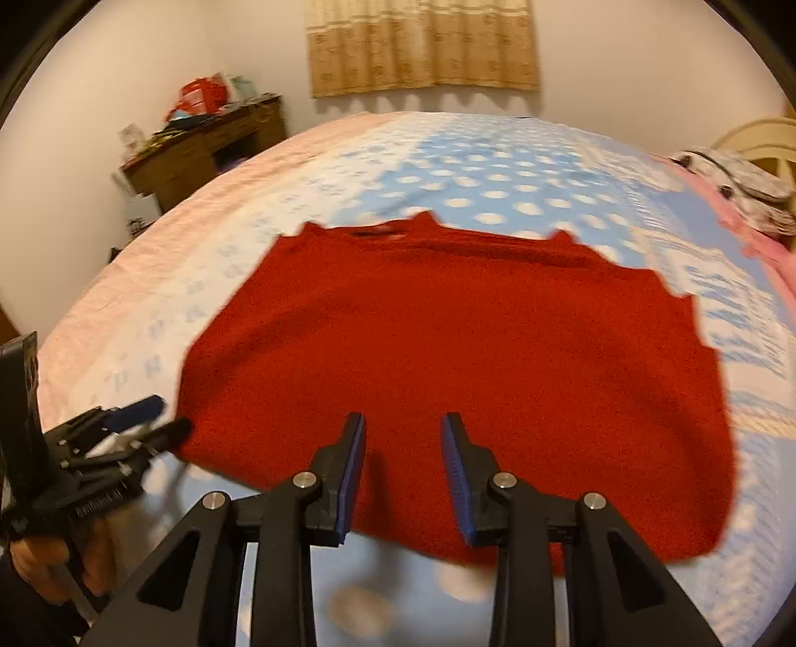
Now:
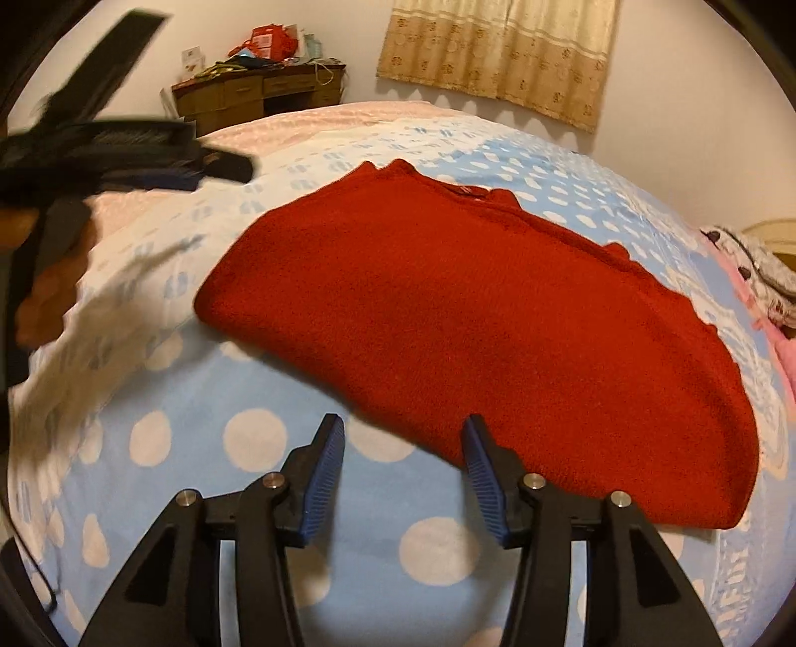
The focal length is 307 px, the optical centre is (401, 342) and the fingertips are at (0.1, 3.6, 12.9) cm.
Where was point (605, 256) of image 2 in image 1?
[543, 256]
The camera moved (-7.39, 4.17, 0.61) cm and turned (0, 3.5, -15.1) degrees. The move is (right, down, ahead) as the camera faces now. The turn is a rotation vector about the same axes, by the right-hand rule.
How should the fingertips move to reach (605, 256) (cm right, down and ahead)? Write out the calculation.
Same point in image 1: (543, 256)
Lens distortion: too large to triangulate
Depth by eye: about 23.7 cm
Right of the camera: about 19.6 cm
Down from the camera: about -8.3 cm
From the fingertips = (right, down, depth) - fingertips = (19.6, -8.3, 23.7) - (0.1, 3.6, 12.9) = (19.5, -11.9, 10.8) cm
Would the fingertips close on that exact spot? no
